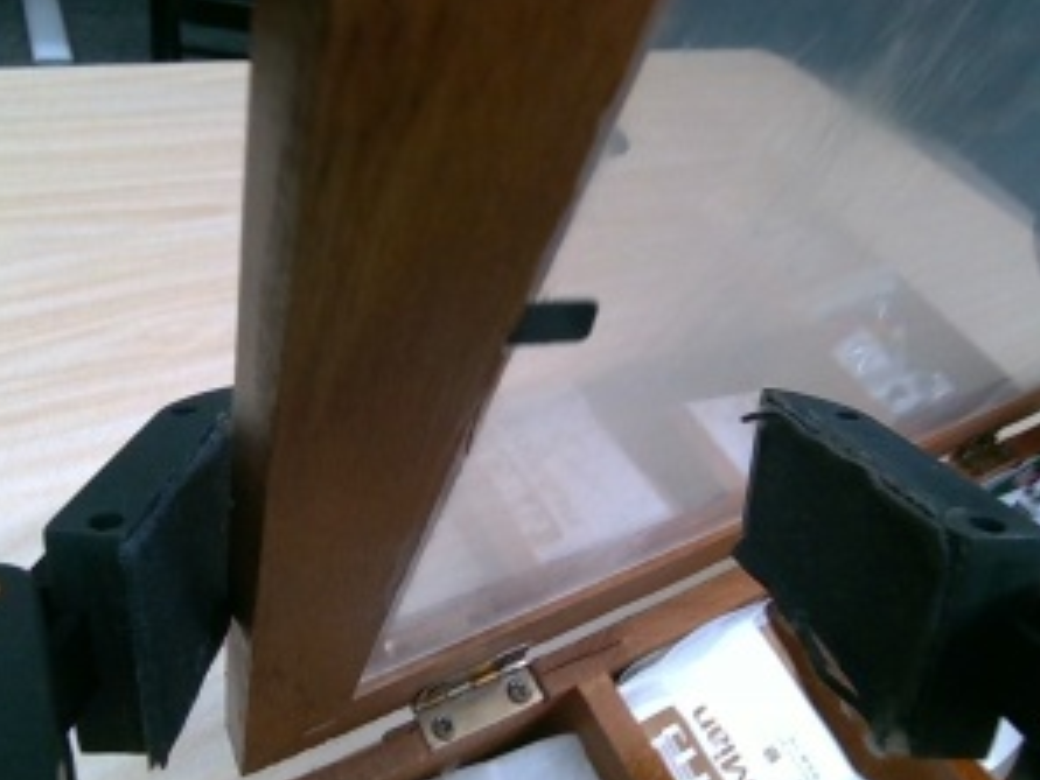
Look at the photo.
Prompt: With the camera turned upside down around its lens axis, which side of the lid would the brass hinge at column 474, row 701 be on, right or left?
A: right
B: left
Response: A: right

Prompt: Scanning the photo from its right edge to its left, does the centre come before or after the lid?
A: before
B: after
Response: B: after

